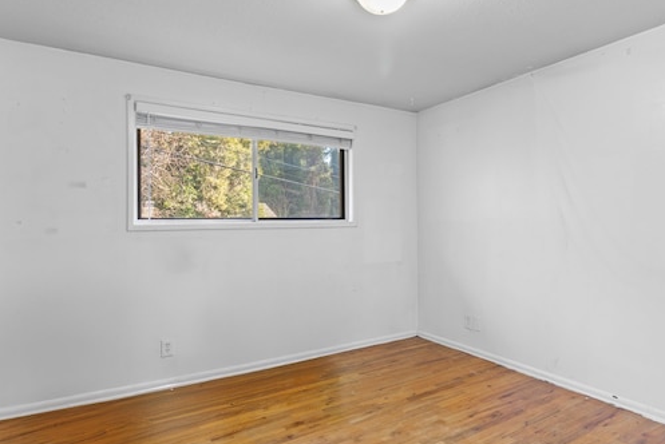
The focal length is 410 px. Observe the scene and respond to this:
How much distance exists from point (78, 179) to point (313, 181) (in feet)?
6.03

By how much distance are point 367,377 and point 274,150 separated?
207 cm

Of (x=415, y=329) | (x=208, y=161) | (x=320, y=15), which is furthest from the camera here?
(x=415, y=329)

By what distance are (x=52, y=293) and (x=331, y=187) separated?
7.61 ft

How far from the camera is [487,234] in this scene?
3540 millimetres

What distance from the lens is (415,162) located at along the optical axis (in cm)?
436

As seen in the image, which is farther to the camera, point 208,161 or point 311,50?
point 208,161

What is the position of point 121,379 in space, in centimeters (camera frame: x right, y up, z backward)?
(-148, -111, -300)

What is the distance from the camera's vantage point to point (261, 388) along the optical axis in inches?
120

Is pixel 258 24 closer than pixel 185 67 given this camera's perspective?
Yes

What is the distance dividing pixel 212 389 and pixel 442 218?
2.53 metres

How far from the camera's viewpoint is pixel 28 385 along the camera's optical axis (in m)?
2.76

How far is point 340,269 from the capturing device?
12.8 feet

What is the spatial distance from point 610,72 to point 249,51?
2.39 m

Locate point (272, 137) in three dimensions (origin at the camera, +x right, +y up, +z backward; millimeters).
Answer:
(-507, 726, -3631)

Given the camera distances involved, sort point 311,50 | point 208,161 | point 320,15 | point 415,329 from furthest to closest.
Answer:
1. point 415,329
2. point 208,161
3. point 311,50
4. point 320,15

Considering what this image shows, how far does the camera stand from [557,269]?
9.69ft

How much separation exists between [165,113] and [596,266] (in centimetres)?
326

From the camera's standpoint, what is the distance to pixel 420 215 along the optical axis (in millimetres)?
4306

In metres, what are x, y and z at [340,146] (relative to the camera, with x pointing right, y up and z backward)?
(0.09, 0.71, -3.95)

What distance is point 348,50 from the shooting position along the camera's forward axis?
2.80 meters

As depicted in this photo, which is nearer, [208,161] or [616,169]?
[616,169]

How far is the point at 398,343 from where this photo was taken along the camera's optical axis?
4.07 meters
